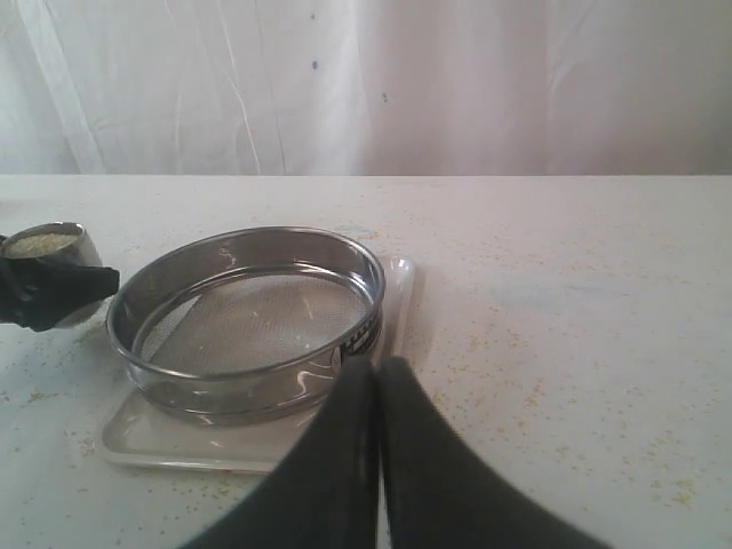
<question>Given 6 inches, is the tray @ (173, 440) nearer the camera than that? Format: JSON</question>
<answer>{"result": false}</answer>
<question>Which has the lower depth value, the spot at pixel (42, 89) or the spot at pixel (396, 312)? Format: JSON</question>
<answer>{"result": "spot at pixel (396, 312)"}</answer>
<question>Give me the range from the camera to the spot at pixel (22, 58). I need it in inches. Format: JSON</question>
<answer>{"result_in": 36.4}</answer>
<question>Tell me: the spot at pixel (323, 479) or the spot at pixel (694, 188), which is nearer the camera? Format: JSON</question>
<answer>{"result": "spot at pixel (323, 479)"}</answer>
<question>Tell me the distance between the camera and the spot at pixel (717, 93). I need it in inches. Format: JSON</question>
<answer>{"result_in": 26.8}</answer>
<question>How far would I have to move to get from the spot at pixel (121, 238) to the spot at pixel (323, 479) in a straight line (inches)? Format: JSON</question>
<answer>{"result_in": 26.7}</answer>
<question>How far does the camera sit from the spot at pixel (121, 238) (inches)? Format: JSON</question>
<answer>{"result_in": 26.9}</answer>
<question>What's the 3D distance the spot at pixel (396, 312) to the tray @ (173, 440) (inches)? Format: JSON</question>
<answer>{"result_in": 7.7}</answer>
